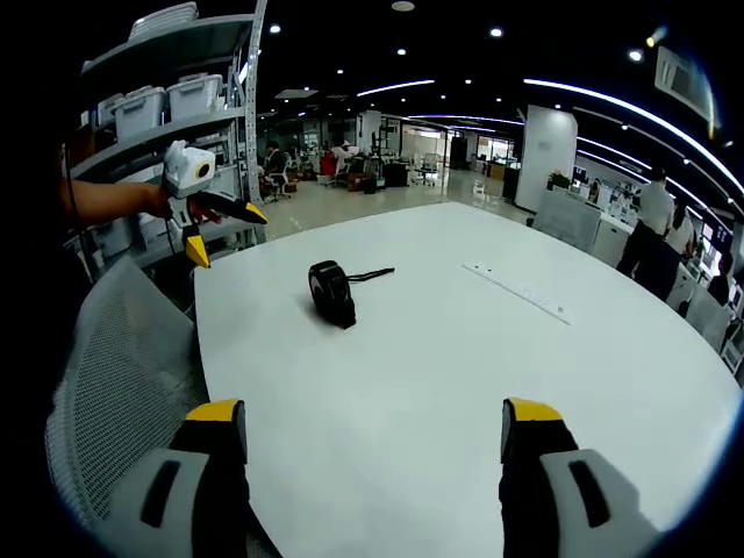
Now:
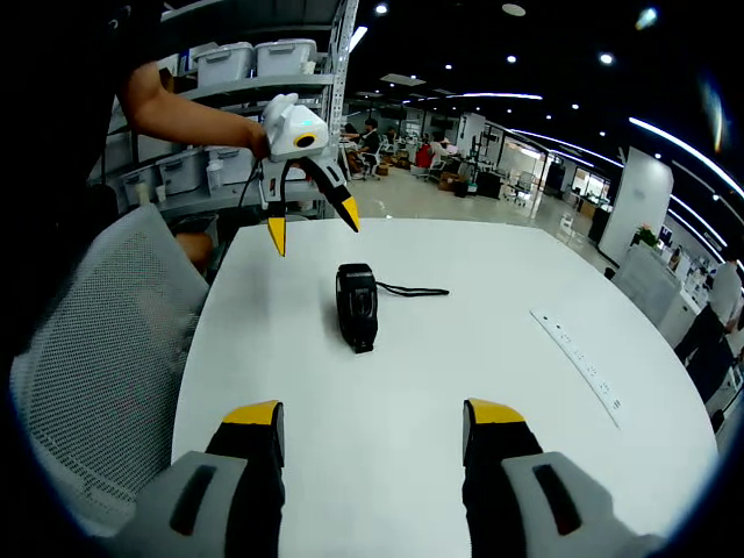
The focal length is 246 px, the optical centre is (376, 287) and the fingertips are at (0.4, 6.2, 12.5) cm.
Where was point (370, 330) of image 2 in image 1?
[350, 308]
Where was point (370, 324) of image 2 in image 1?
[348, 304]
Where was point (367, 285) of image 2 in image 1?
[338, 273]
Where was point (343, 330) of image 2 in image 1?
[325, 316]
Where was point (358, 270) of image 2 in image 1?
[327, 265]
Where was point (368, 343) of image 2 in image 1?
[352, 318]
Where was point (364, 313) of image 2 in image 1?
[343, 294]
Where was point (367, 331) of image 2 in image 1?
[348, 309]
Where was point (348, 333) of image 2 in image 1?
[331, 316]
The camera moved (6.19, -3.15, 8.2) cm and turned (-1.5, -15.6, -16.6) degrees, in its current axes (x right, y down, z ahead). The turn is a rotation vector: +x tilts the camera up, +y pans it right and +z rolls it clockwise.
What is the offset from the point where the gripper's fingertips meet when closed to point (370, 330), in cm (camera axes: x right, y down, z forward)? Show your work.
Match in image 1: (350, 308)
Lens distortion: small
Corrected for the turn = (350, 308) rotated by (1.5, 15.6, 16.6) degrees = (412, 303)
Parallax in x = 412 − 370 = 42 px
Pixels from centre = 412 − 376 = 36 px
Depth = (focal length × move right − pixels from centre × move ahead) / parallax = (246 × 6.19 − 36 × 8.2) / 42 = (1522.74 − 295.2) / 42 = 1227.54 / 42 = 29.2 cm
Right of the camera ≈ -0.8 cm
Down from the camera ≈ 5.2 cm
From the fingertips = (right, down, depth) − fingertips = (-0.8, 5.2, 29.2) − (0.4, 6.2, 12.5) = (-1.2, -1.0, 16.7) cm
Would the fingertips close on that exact spot? no
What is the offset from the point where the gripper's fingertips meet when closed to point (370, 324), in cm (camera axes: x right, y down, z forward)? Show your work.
Match in image 1: (348, 304)
Lens distortion: small
Corrected for the turn = (348, 304) rotated by (1.5, 15.6, 16.6) degrees = (412, 299)
Parallax in x = 412 − 370 = 42 px
Pixels from centre = 412 − 376 = 36 px
Depth = (focal length × move right − pixels from centre × move ahead) / parallax = (246 × 6.19 − 36 × 8.2) / 42 = (1522.74 − 295.2) / 42 = 1227.54 / 42 = 29.2 cm
Right of the camera ≈ -0.8 cm
Down from the camera ≈ 4.5 cm
From the fingertips = (right, down, depth) − fingertips = (-0.8, 4.5, 29.2) − (0.4, 6.2, 12.5) = (-1.2, -1.7, 16.7) cm
Would the fingertips close on that exact spot? no
